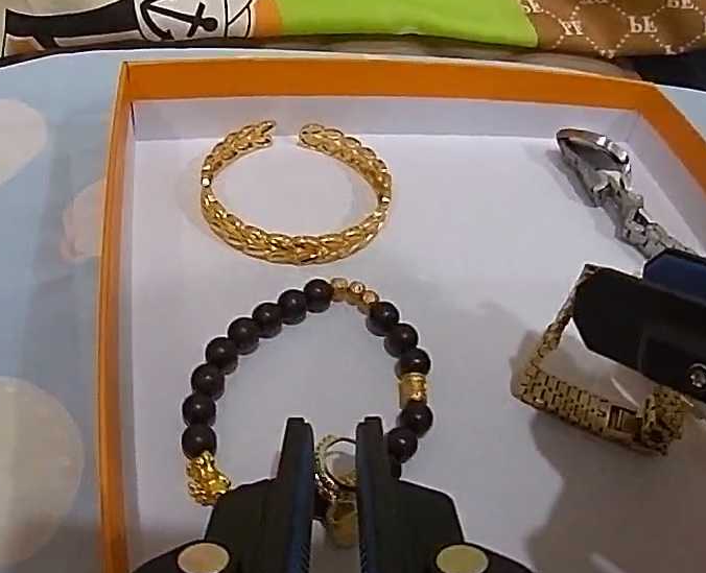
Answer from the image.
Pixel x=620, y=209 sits 21.1 cm from the camera.
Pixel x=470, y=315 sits 17.7 cm from the camera.
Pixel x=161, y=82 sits 19.1 cm from the camera.
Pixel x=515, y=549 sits 13.5 cm from the camera.
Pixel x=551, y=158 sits 23.2 cm from the camera.
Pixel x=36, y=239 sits 17.0 cm from the camera.
